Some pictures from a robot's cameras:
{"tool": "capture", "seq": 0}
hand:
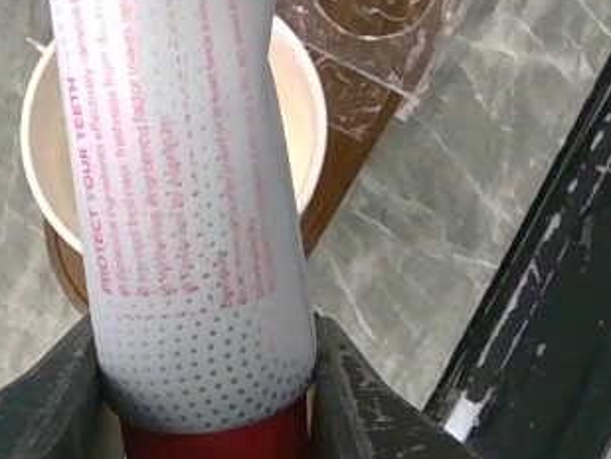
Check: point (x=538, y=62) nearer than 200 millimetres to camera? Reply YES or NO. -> NO
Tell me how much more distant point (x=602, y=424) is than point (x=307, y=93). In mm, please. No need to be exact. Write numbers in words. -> one hundred fifteen millimetres
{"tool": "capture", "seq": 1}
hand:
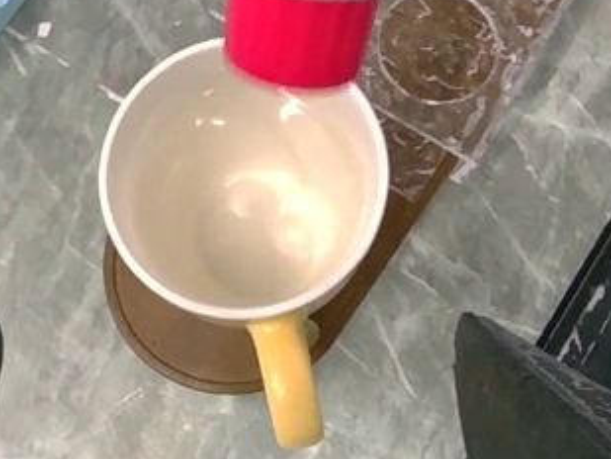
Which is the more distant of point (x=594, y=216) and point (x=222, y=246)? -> point (x=594, y=216)
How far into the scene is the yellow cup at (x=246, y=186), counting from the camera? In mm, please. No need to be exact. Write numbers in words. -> two hundred ninety-four millimetres
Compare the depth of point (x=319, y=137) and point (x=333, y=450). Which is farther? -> point (x=333, y=450)
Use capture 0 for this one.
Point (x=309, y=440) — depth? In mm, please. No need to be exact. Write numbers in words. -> one hundred twenty-three millimetres
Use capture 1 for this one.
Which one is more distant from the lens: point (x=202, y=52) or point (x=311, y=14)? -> point (x=202, y=52)
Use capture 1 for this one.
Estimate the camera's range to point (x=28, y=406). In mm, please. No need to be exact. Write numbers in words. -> three hundred fifty millimetres
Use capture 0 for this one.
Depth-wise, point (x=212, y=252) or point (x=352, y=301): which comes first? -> point (x=212, y=252)
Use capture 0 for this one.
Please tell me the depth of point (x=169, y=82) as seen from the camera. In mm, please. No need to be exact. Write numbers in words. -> ninety-seven millimetres
